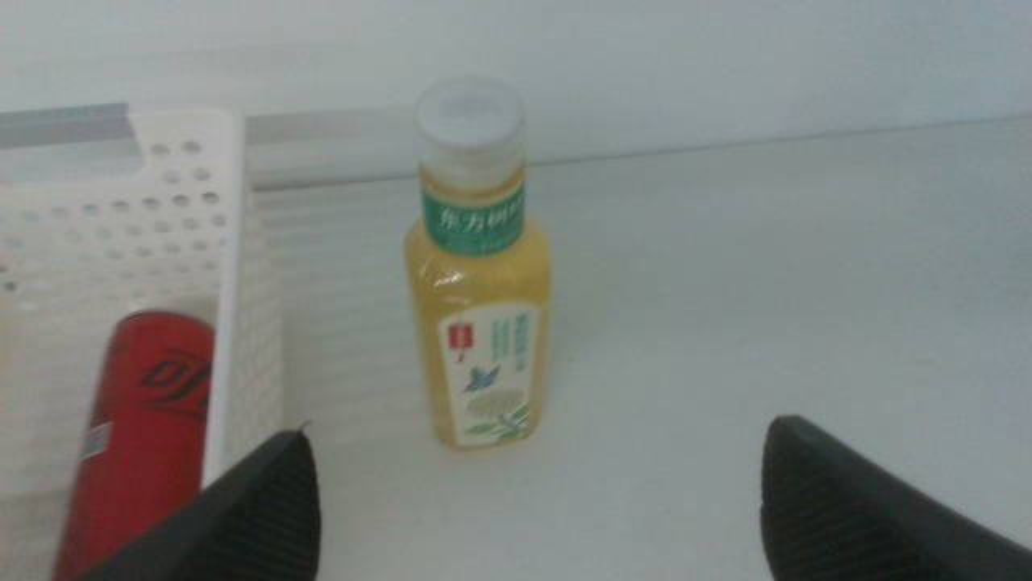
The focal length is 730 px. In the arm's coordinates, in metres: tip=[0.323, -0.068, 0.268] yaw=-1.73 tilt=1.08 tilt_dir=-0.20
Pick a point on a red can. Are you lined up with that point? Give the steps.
Red can: pixel (137, 478)
Where the gripper would land if lowered vertically: below the picture
Offset right in the picture ≈ -0.153 m
Offset up in the picture ≈ 0.088 m
Picture right, in the arm's axes = (cos(yaw), sin(yaw)) = (cos(-1.73), sin(-1.73)) = (-0.159, -0.987)
Picture up, in the arm's axes = (-sin(yaw), cos(yaw)) = (0.987, -0.159)
Move = offset right × picture right + offset up × picture up = -0.153 × (-0.159, -0.987) + 0.088 × (0.987, -0.159) = (0.111, 0.137) m
Target = tip + move = (0.323, -0.068) + (0.111, 0.137) = (0.434, 0.069) m
Distance to move = √(0.111² + 0.137²) = 0.176 m
Lined up (within 0.02 m)? 0.176 ≥ 0.02, so no
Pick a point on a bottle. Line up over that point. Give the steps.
Bottle: pixel (478, 263)
Where the gripper would land if lowered vertically: below the picture
Offset right in the picture ≈ -0.012 m
Offset up in the picture ≈ 0.141 m
Picture right, in the arm's axes = (cos(yaw), sin(yaw)) = (cos(-1.73), sin(-1.73)) = (-0.159, -0.987)
Picture up, in the arm's axes = (-sin(yaw), cos(yaw)) = (0.987, -0.159)
Move = offset right × picture right + offset up × picture up = -0.012 × (-0.159, -0.987) + 0.141 × (0.987, -0.159) = (0.141, -0.011) m
Target = tip + move = (0.323, -0.068) + (0.141, -0.011) = (0.464, -0.079) m
Distance to move = √(0.141² + (-0.011)²) = 0.141 m
Lined up to begin with (within 0.02 m)? 0.141 ≥ 0.02, so no
